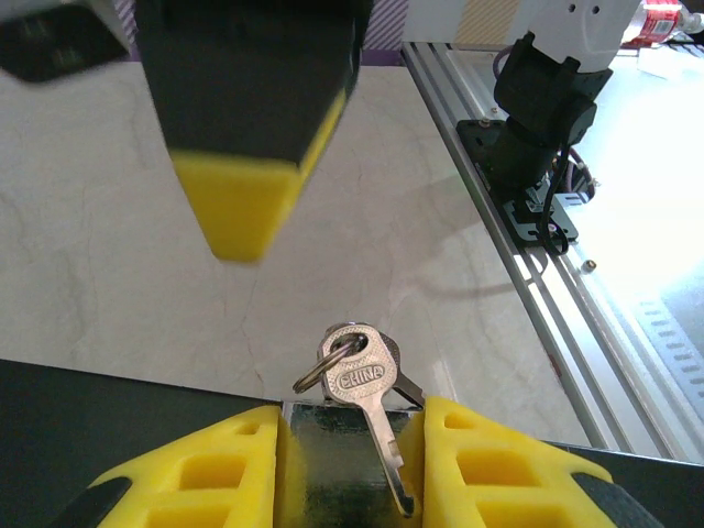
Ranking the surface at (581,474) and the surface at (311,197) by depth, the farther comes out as the surface at (311,197).
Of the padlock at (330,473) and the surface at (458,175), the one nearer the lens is the padlock at (330,473).
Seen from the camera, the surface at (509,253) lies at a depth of 0.43 metres.
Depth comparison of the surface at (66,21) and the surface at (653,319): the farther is the surface at (653,319).
